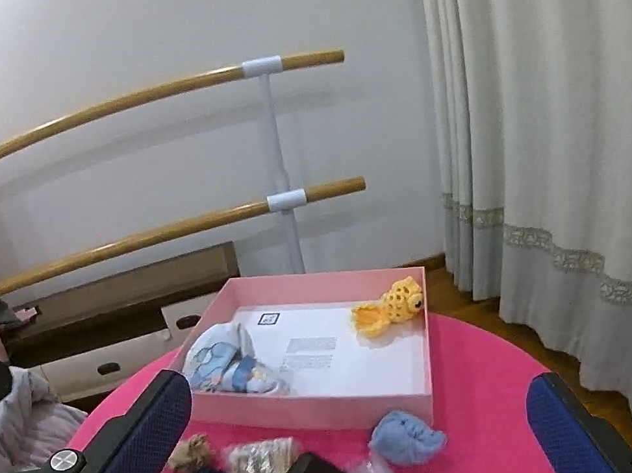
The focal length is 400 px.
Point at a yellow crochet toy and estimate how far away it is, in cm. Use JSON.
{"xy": [402, 301], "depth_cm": 47.2}
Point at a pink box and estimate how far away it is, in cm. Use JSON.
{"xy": [384, 371], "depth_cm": 42.1}
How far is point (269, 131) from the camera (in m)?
1.30
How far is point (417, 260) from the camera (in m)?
2.02
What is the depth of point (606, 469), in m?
0.07
